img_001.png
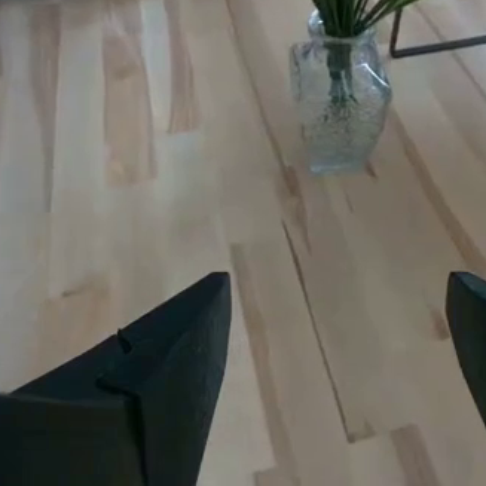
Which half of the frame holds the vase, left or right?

right

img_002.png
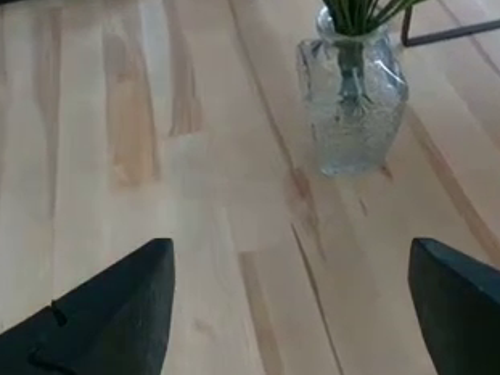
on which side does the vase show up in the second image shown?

right

